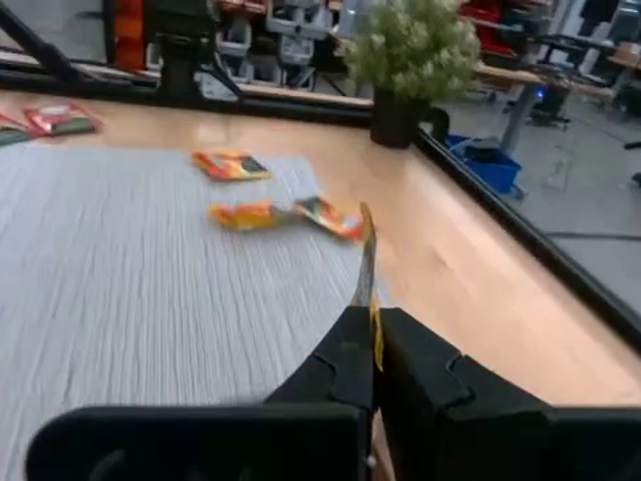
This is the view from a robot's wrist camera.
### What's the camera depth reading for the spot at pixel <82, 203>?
About 377 mm.

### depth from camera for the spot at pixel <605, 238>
About 2487 mm.

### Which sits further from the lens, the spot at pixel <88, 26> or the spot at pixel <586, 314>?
The spot at pixel <88, 26>.

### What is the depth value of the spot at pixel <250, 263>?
About 347 mm.

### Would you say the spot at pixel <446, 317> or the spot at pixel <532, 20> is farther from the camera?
The spot at pixel <532, 20>.

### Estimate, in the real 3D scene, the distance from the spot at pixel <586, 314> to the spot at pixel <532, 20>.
About 3805 mm.

